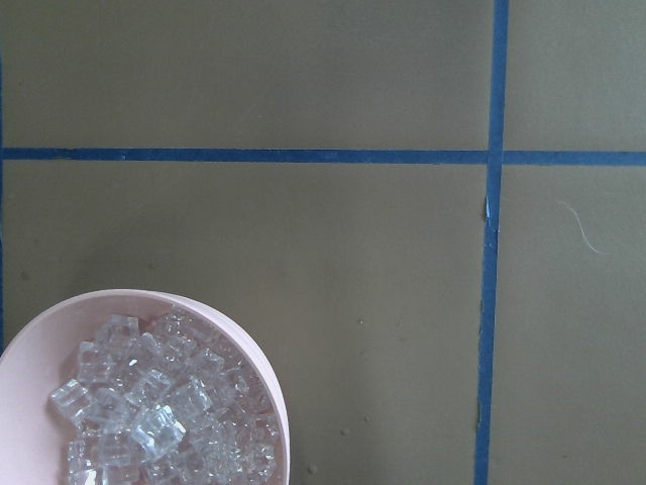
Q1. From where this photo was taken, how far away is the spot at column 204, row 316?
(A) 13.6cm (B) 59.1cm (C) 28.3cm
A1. C

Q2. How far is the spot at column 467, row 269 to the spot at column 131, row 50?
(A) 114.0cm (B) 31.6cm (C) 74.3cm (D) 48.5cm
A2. B

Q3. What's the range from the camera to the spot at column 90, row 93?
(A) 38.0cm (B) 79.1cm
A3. A

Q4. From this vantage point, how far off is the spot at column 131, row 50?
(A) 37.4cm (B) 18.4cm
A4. A

